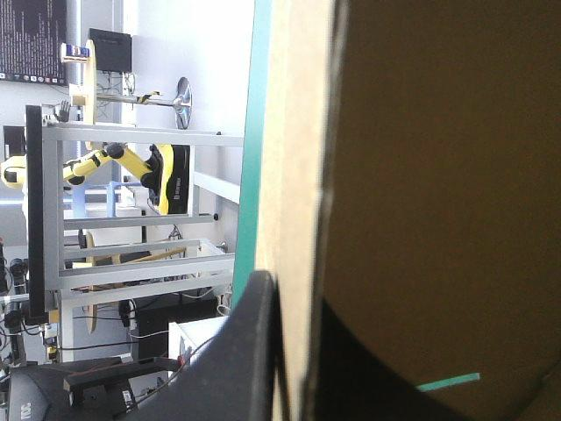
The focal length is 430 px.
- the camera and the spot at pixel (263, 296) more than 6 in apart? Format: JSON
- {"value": false}
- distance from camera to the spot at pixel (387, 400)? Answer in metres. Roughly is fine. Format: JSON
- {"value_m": 0.06}
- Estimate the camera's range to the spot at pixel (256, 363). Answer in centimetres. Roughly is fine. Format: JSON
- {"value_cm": 7}
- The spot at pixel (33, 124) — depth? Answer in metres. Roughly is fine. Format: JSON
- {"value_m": 0.95}
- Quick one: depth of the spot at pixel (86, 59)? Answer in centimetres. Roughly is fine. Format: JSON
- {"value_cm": 177}
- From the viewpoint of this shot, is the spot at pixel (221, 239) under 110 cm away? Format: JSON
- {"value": false}
